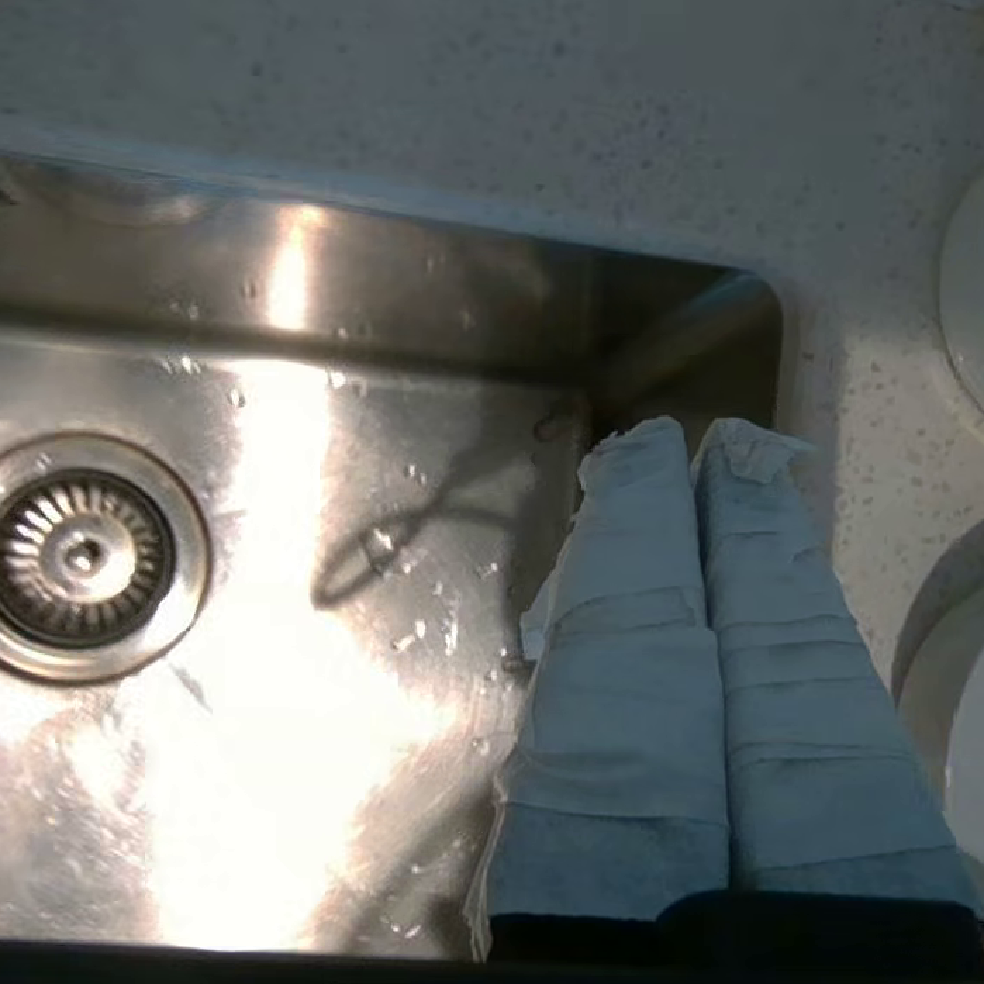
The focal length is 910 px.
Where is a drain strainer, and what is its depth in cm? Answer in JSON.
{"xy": [72, 539], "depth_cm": 45.0}
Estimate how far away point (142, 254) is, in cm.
32.6
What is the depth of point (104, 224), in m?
0.295
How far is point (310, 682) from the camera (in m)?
0.481
